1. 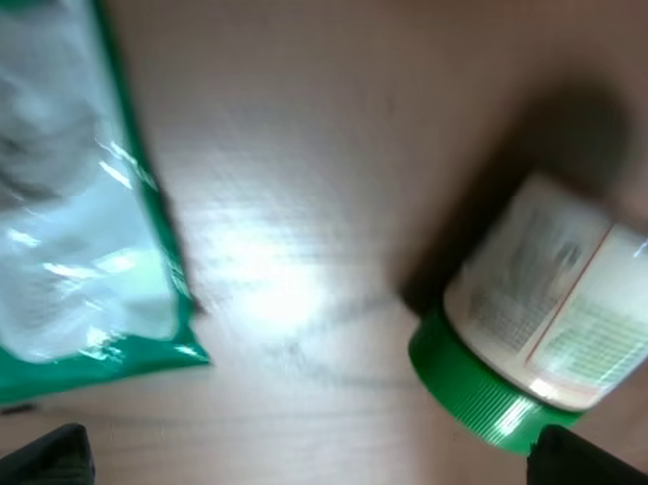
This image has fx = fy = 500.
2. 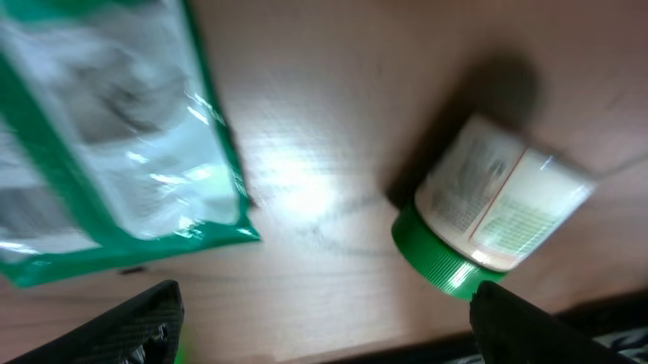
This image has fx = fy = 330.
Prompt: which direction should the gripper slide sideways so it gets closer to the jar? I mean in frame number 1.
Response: right

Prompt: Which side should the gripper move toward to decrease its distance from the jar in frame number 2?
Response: right

